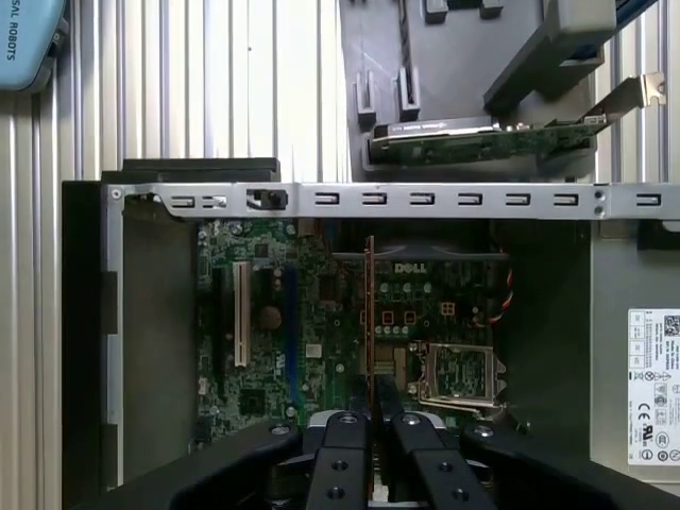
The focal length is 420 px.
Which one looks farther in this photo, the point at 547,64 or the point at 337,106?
the point at 337,106

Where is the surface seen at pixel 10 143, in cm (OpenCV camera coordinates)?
(-29.9, -10.5, 37.6)

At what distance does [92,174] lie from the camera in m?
0.372

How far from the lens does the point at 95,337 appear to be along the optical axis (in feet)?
0.665

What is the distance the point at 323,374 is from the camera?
35.4 centimetres

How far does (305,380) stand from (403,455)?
0.866 feet

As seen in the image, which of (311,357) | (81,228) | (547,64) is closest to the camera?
(81,228)

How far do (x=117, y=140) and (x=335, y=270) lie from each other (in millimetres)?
226

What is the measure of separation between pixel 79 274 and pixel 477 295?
28.2 cm

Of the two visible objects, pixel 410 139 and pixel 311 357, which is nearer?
pixel 410 139

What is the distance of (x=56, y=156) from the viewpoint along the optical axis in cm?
37.4

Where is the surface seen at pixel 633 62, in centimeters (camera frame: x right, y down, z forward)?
(25.1, -16.9, 35.6)

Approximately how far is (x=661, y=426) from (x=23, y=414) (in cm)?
47.9

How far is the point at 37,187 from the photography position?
0.375 meters

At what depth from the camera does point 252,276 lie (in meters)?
0.353

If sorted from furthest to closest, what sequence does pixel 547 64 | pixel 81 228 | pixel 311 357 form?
1. pixel 311 357
2. pixel 547 64
3. pixel 81 228

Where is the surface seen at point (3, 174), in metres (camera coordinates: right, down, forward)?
(-0.306, -0.077, 0.376)

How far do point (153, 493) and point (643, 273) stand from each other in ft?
0.745

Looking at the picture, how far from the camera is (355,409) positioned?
130mm

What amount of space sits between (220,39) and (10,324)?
0.318m

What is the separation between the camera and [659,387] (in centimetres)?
20.6

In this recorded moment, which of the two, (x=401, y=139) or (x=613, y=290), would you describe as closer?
(x=613, y=290)

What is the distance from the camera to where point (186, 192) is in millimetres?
198
